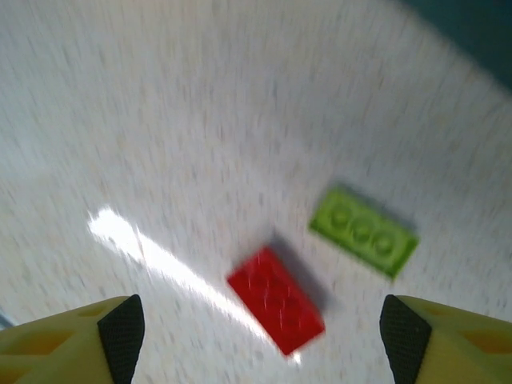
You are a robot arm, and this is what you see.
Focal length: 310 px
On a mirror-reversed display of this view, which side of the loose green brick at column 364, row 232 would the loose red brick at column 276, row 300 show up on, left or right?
right
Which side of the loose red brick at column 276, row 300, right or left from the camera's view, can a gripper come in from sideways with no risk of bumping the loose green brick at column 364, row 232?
left
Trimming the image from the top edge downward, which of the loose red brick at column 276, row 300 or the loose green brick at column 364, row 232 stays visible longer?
the loose red brick
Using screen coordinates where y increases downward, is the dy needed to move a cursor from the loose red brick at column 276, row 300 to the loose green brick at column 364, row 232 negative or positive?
negative
